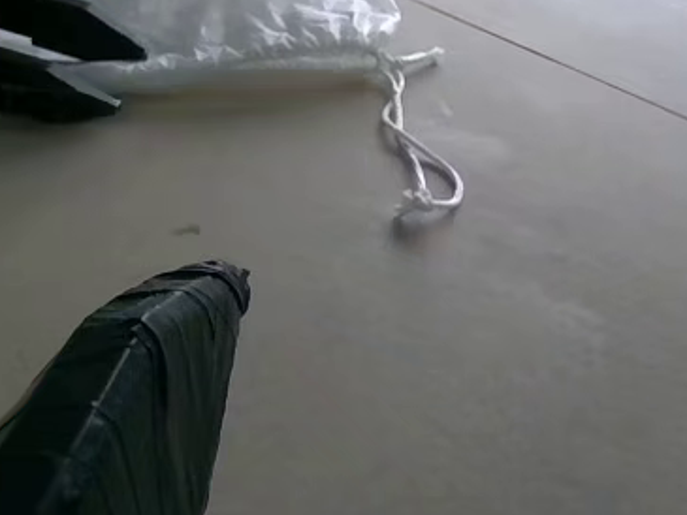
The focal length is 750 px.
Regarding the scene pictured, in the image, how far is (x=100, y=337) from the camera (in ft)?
0.240

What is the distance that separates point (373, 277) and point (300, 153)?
8.4 cm

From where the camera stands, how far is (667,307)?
0.238 meters

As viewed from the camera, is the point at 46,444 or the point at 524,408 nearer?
the point at 46,444

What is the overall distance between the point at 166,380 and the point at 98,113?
0.286 meters

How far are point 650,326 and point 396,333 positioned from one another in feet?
0.268

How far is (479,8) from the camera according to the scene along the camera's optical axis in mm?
440

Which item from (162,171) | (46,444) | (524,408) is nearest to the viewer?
(46,444)

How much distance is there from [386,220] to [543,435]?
0.108 m

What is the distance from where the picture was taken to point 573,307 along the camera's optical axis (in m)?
0.240

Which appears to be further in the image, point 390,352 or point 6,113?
point 6,113

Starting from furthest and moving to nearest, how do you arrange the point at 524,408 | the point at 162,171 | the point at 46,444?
the point at 162,171
the point at 524,408
the point at 46,444

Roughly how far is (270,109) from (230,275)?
24.7 cm

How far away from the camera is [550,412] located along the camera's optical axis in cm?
20.7

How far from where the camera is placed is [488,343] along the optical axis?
0.229 metres

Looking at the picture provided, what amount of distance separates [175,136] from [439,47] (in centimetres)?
14.9

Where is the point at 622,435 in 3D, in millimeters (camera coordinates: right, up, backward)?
(77, -49, -200)

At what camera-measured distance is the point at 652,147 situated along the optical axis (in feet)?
1.035

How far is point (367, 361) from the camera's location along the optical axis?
0.225 m

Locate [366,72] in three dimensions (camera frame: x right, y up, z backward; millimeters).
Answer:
(12, 93, -367)

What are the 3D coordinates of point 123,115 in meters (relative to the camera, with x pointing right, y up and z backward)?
(-0.097, 0.064, -0.338)

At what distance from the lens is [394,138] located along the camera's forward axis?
0.324m
